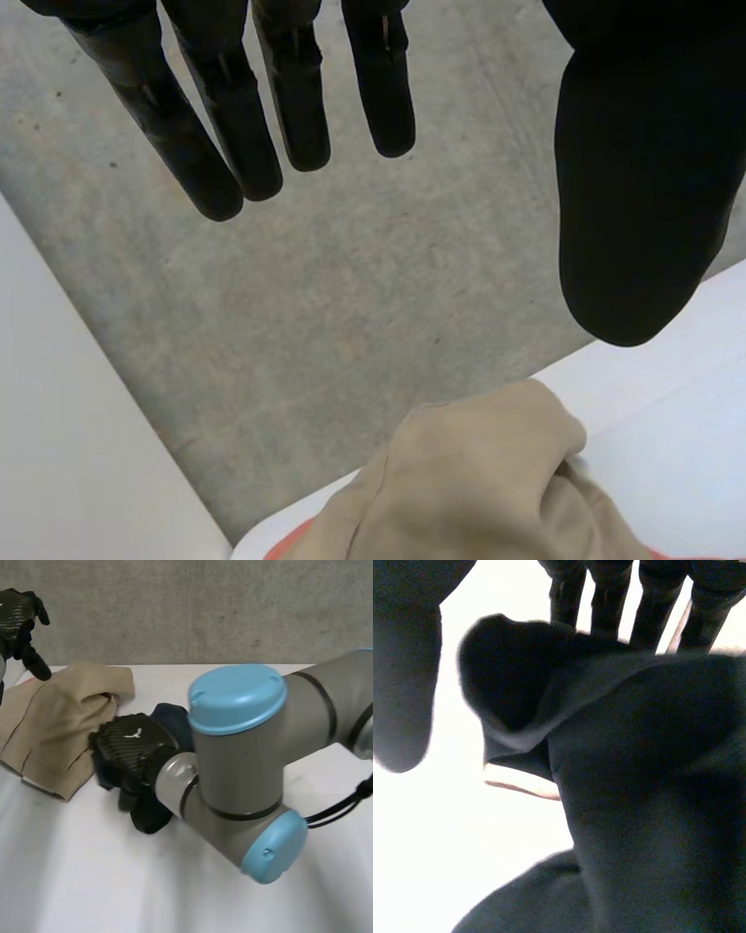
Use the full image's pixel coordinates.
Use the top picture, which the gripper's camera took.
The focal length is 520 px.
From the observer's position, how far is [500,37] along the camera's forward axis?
60.2 cm

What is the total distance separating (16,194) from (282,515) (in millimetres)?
503

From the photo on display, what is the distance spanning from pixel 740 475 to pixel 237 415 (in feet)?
1.717

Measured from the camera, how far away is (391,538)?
0.286 meters

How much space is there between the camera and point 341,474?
0.673 metres

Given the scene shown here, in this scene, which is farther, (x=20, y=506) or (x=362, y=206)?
(x=362, y=206)

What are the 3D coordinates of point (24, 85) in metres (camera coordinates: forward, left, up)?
(0.574, 0.389, 0.216)

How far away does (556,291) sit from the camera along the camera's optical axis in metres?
0.659

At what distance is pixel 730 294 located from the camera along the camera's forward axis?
60.0 cm

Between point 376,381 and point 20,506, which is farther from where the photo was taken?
point 376,381

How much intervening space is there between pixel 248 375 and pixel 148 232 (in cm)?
21.0

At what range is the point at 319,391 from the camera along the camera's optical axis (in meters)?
0.655

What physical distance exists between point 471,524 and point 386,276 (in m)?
0.394

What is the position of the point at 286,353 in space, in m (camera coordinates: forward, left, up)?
(0.644, 0.107, -0.091)

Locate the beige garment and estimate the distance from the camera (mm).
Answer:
(483, 514), 268 mm

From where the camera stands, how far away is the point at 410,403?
0.666 m

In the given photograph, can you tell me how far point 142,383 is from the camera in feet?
2.086
